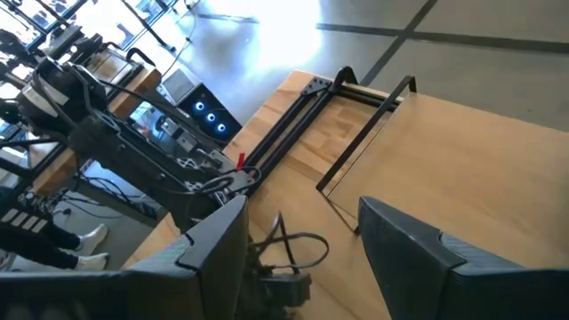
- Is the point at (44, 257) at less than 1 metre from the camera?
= No
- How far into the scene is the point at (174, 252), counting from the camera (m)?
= 0.06
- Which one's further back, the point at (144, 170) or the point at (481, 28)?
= point at (481, 28)
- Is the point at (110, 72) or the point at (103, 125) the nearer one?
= point at (103, 125)
